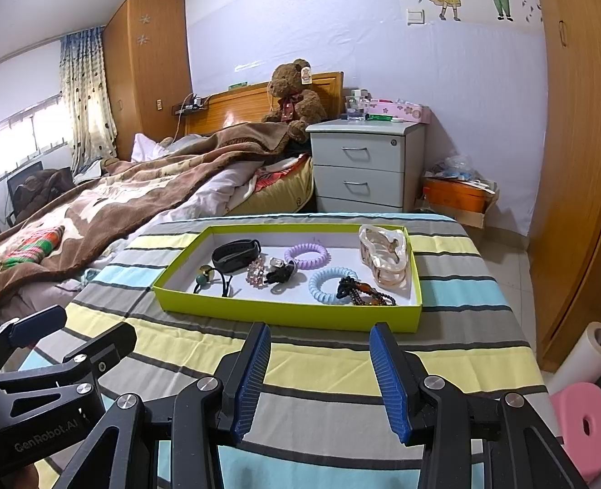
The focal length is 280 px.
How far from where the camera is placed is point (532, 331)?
0.703 m

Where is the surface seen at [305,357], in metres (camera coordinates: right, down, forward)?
(0.004, 0.096, 0.223)

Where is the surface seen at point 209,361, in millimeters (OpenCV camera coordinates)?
(-84, 104, 228)

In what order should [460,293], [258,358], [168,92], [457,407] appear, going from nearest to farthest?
[457,407], [258,358], [460,293], [168,92]

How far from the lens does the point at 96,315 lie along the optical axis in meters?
0.291

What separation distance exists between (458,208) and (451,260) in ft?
3.076

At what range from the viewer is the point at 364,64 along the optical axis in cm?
124.7

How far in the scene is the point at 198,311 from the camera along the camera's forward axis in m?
0.275

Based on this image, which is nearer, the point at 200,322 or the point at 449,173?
the point at 200,322

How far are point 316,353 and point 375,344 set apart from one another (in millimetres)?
132

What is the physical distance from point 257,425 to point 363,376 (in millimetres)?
91

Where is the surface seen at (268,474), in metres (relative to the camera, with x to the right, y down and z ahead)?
(-0.024, 0.149, 0.136)

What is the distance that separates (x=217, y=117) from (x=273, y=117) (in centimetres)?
84.8

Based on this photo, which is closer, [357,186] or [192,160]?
[357,186]

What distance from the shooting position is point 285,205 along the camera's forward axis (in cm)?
109.8

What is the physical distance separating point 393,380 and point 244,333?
200 millimetres

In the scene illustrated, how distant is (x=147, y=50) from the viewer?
1606 mm

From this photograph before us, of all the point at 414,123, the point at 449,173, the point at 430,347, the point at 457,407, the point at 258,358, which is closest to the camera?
the point at 457,407

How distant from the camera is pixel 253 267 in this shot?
13.40 inches

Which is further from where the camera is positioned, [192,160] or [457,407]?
[192,160]

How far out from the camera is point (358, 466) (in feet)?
0.442

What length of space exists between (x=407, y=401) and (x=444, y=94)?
1449mm

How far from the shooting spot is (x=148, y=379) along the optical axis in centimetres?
21.0
